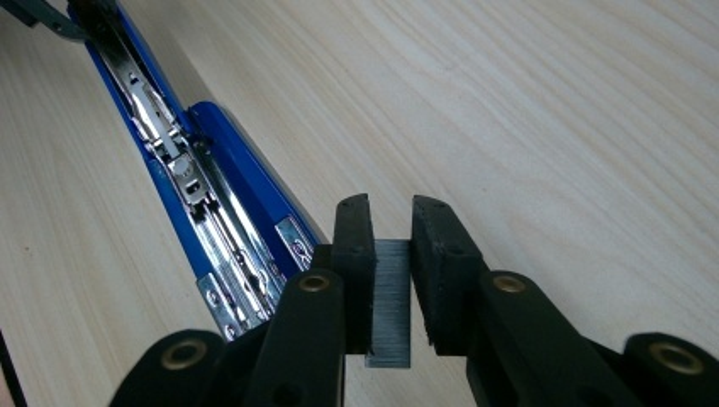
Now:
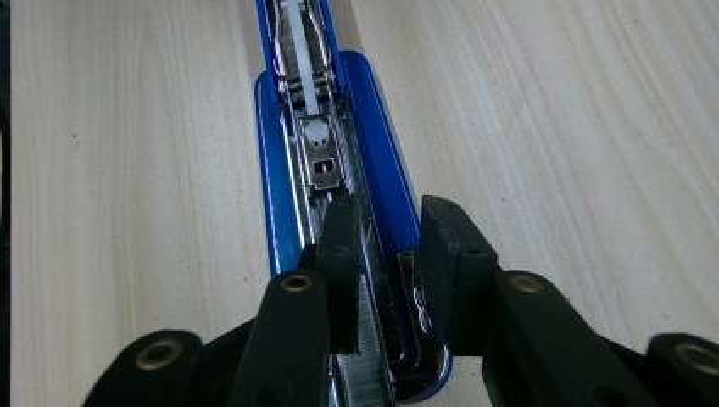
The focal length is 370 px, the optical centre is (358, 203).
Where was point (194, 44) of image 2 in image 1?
[92, 145]
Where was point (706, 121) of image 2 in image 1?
[464, 45]
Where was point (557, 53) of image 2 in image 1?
[349, 41]
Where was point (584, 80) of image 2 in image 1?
[374, 51]
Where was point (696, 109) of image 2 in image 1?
[455, 39]
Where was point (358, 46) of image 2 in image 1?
[208, 95]
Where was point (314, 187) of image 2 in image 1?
[191, 204]
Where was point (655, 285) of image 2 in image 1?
[470, 172]
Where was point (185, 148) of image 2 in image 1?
[112, 221]
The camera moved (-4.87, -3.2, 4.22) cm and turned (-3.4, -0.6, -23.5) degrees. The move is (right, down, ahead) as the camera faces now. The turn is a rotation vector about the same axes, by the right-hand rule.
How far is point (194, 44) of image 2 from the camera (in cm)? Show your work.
Same point in image 1: (92, 145)
Lens distortion: small
With the camera's turn undone = (92, 145) rotated by (3.4, 0.6, 23.5) degrees = (143, 21)
Parallax in x = 143 - 194 = -51 px
Pixels from centre = 143 - 358 = -215 px
Depth = (focal length * move right - pixels from centre * move ahead) / parallax = (370 * (-4.87) - (-215) * 4.22) / (-51) = (-1801.9 - (-907.3)) / (-51) = -894.6 / (-51) = 17.5 cm
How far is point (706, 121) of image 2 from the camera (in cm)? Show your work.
Same point in image 1: (464, 45)
Lens distortion: small
With the camera's turn undone = (464, 45) rotated by (3.4, 0.6, 23.5) degrees = (531, 77)
Parallax in x = 531 - 706 = -175 px
Pixels from centre = 531 - 358 = 173 px
Depth = (focal length * move right - pixels from centre * move ahead) / parallax = (370 * (-4.87) - 173 * 4.22) / (-175) = (-1801.9 - 730.06) / (-175) = -2531.96 / (-175) = 14.5 cm
